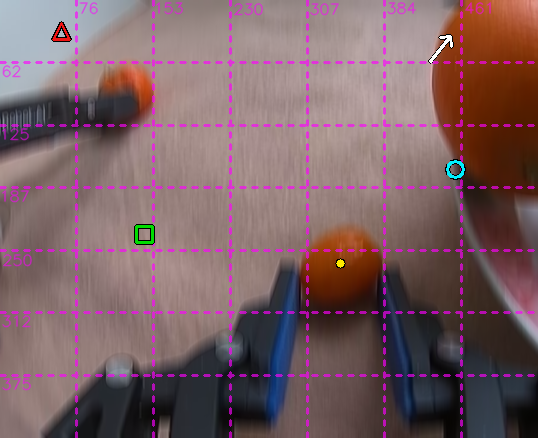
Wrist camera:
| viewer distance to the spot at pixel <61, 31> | 29.3 centimetres |
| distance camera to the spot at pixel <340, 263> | 11.5 centimetres |
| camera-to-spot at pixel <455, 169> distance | 10.5 centimetres |
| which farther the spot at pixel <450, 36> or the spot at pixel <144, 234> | the spot at pixel <144, 234> |
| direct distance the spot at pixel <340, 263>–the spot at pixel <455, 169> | 4.9 centimetres |
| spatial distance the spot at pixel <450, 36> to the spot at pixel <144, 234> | 15.4 centimetres |
